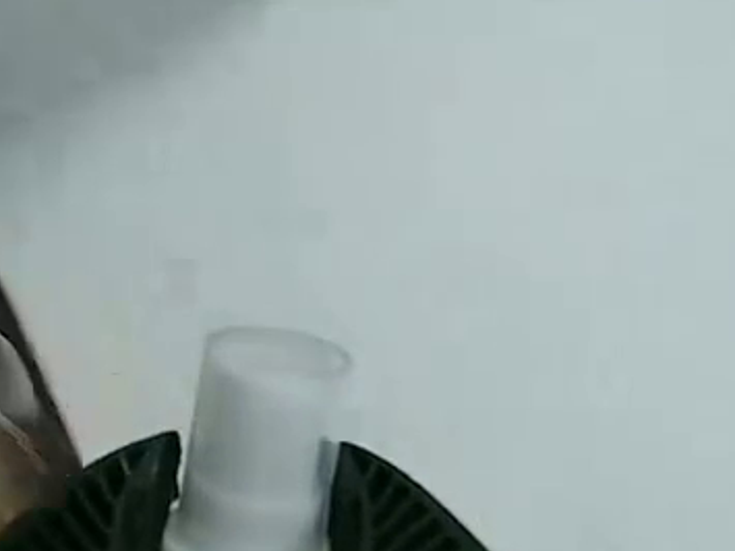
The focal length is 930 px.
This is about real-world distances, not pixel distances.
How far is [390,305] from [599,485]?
103mm

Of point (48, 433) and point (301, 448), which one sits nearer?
point (301, 448)

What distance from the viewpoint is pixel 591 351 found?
1.216 ft

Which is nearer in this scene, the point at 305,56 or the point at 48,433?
the point at 48,433

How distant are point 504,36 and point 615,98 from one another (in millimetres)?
57

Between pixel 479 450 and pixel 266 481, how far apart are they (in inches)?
9.09

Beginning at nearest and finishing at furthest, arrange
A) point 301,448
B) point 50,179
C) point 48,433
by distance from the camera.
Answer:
point 301,448
point 48,433
point 50,179

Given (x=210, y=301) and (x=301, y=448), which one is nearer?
(x=301, y=448)

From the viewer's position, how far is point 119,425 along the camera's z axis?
1.121ft

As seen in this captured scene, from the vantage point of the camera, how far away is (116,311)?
0.365 m

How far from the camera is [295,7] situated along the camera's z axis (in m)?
0.440

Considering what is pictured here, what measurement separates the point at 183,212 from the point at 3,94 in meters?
0.103

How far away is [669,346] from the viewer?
0.374m

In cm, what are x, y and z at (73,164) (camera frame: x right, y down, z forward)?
(-12.6, -4.8, 39.6)

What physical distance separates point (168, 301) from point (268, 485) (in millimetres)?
251

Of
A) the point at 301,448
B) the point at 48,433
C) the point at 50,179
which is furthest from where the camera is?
the point at 50,179

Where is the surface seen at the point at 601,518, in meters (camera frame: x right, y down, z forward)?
(0.084, 0.088, 0.340)

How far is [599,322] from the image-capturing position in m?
0.377

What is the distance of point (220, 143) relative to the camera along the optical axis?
1.330 ft

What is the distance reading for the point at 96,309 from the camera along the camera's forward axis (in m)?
0.365

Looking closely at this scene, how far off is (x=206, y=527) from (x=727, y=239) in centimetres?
32.5

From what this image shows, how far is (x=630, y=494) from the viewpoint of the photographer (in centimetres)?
34.5

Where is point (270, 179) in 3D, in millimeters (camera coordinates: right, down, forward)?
(-41, -41, 397)
